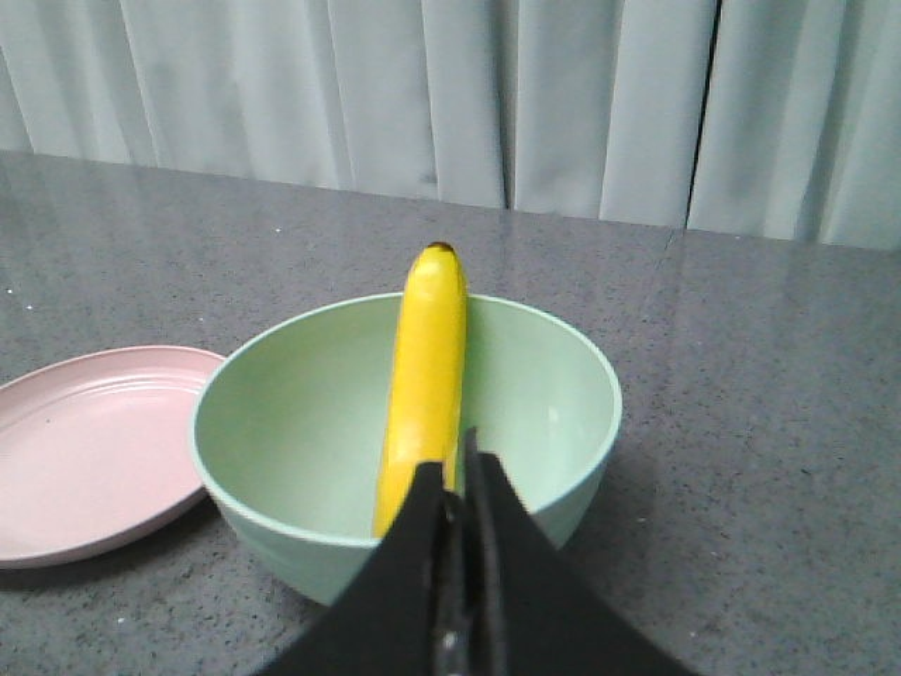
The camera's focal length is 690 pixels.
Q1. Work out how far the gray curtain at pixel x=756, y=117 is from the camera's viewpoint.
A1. 657 mm.

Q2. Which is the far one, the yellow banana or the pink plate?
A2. The pink plate.

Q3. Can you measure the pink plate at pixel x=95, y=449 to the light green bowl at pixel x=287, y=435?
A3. 149 mm.

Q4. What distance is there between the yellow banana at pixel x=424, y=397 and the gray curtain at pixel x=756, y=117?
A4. 487 mm.

